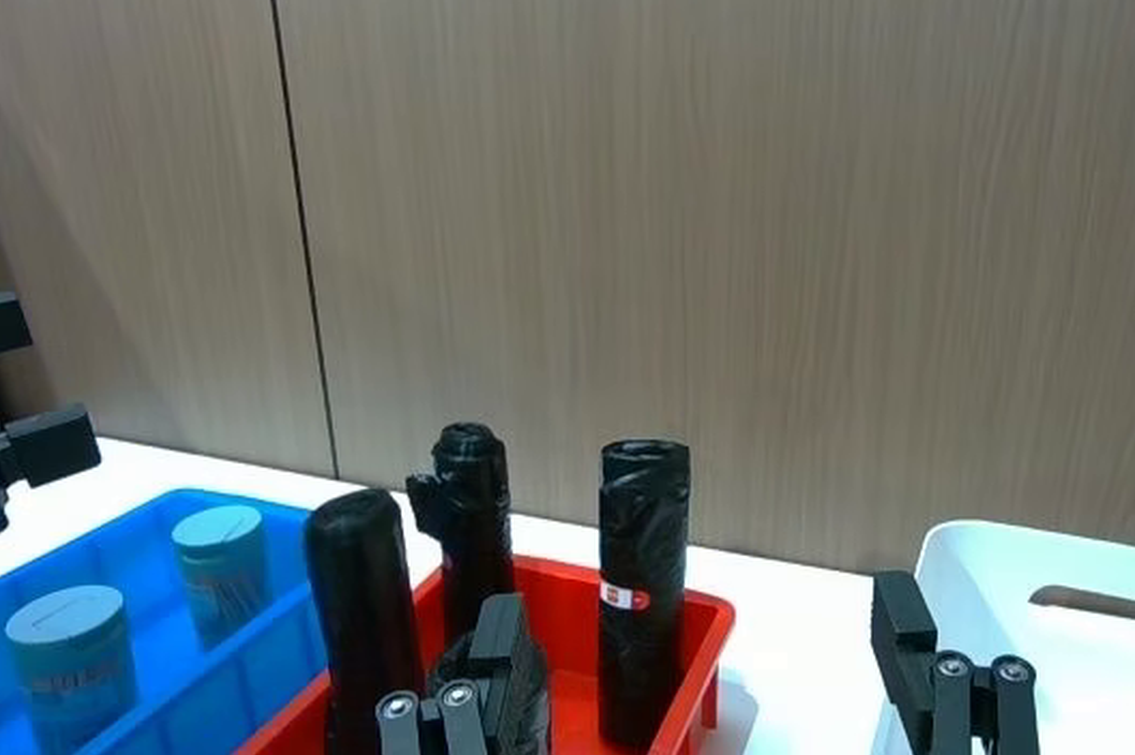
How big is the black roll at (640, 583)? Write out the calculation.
Real size: about 16.5 cm
Opposite edges: (633, 749), (647, 441)
Size in pixels = sqrt((647 - 633)^2 + (749 - 441)^2) = 308 px
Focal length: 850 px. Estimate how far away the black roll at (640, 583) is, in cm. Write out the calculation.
Depth = focal length * real size / size in pixels = 850 * 16.5 / 308 = 45.5 cm
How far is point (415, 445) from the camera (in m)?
0.715
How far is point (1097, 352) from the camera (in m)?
0.527
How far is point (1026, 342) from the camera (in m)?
0.538
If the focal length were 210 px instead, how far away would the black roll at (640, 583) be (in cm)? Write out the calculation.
Depth = focal length * real size / size in pixels = 210 * 16.5 / 308 = 11.2 cm
